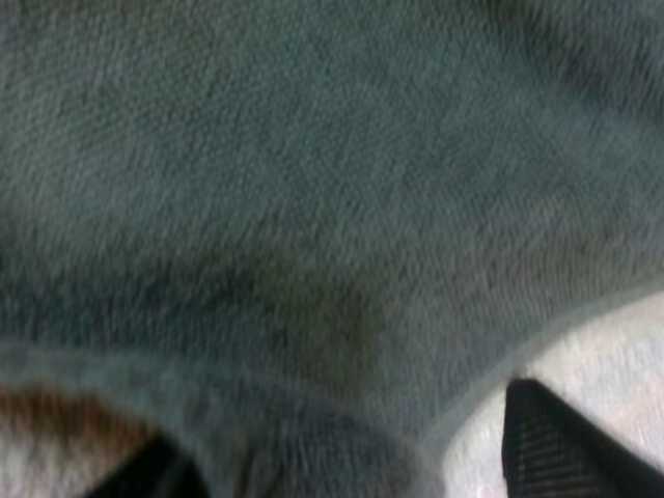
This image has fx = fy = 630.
Along the camera's viewing axis, pixel (x=474, y=61) is 15.2 centimeters out.
Between pixel (x=522, y=323) and pixel (x=176, y=358), the one that lies farther from the camera is pixel (x=522, y=323).
The depth of pixel (x=180, y=310) is 12.5 centimeters.
